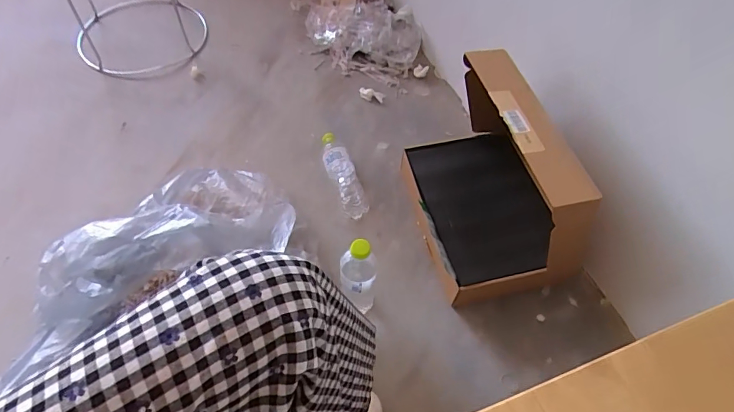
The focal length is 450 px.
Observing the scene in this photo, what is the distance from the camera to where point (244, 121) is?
111.8cm

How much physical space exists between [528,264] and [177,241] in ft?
2.077

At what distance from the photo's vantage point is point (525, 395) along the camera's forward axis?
30.9 centimetres

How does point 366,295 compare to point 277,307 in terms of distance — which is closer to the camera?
point 277,307

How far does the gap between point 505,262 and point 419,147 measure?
30.9cm

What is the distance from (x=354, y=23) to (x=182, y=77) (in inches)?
18.89

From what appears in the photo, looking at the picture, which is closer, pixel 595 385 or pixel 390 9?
pixel 595 385

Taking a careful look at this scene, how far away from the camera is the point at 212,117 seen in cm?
113.2

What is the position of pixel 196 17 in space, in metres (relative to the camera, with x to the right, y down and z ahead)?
(-0.501, -0.555, 1.322)

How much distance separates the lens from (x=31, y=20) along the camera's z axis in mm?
1320

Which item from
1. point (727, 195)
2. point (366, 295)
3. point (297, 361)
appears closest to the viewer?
point (297, 361)

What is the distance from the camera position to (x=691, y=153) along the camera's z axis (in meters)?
1.193

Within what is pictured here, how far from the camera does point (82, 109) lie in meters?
1.162

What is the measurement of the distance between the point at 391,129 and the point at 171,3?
0.738 meters

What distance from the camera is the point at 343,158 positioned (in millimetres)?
1005

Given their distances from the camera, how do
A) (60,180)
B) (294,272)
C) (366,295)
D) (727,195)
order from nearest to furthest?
(294,272) → (366,295) → (60,180) → (727,195)

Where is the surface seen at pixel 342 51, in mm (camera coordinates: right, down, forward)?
(-64, -407, 1185)

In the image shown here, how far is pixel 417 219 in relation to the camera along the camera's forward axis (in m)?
0.979

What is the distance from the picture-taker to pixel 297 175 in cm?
100.6

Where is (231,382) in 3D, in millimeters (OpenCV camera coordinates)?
(-87, 113, 289)

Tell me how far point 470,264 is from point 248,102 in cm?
69.8

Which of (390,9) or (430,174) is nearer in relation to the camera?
(430,174)

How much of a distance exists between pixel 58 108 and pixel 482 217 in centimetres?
110.4
